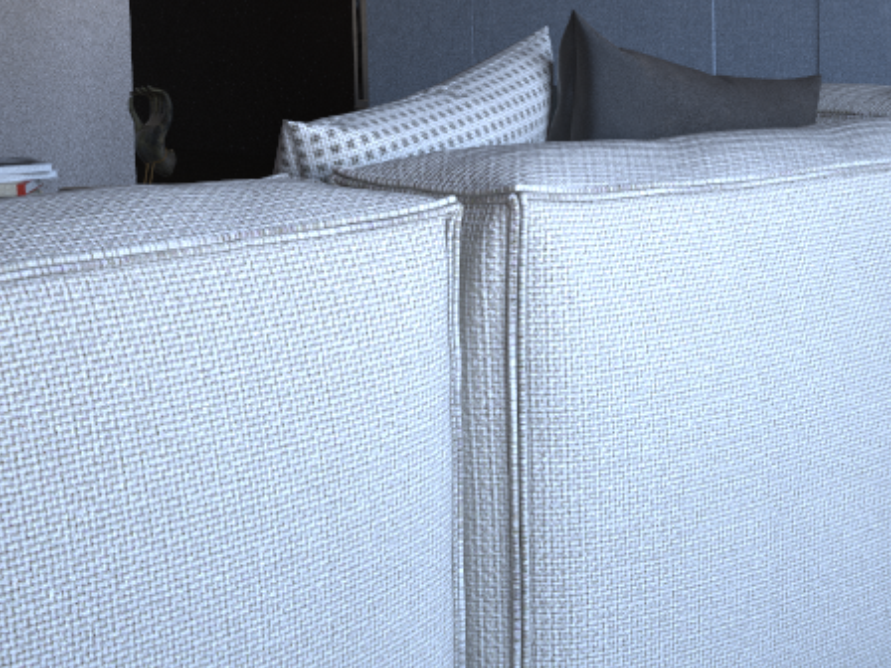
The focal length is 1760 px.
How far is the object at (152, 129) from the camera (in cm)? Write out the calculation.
Edges: (148, 86), (158, 181)
Physical size ≈ 19.8 cm
Apparent size = √((158 - 148)² + (181 - 86)²) = 96 px
Depth = focal length × physical size / apparent size = 1760 × 19.8 / 96 = 363.0 cm
